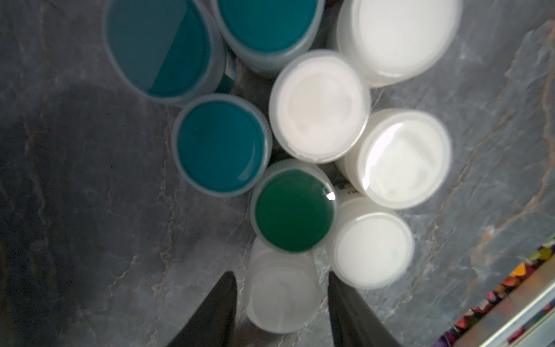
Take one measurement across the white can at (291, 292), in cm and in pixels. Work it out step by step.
Real span ≈ 3.4 cm
Edge pixels: (244, 279), (322, 302)
Apparent span = sqrt((322 - 244)^2 + (302 - 279)^2) = 81 px
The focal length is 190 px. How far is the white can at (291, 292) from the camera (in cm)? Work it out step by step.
Distance = focal length * real span / apparent span = 190 * 3.4 / 81 = 8.0 cm
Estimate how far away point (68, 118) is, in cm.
9.5
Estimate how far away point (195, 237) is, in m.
0.11
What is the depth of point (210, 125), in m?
0.06
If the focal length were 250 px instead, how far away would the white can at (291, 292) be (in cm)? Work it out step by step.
Distance = focal length * real span / apparent span = 250 * 3.4 / 81 = 10.5 cm
